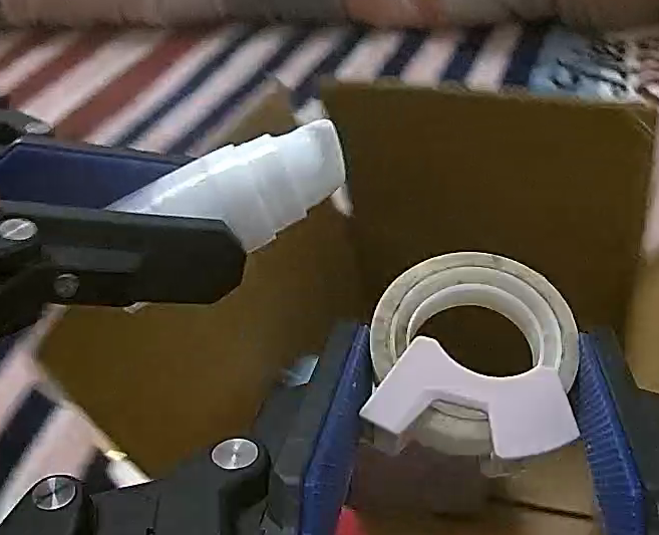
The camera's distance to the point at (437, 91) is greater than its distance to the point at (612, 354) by 11 centimeters.
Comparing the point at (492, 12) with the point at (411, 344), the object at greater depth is the point at (492, 12).
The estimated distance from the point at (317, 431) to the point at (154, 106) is 59 centimeters.
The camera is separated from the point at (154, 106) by 62 centimeters.
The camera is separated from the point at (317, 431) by 9 centimeters.
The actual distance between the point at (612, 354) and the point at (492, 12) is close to 61 centimeters.
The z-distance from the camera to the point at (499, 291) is 12 centimeters.
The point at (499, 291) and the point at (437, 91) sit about 11 centimeters from each other.
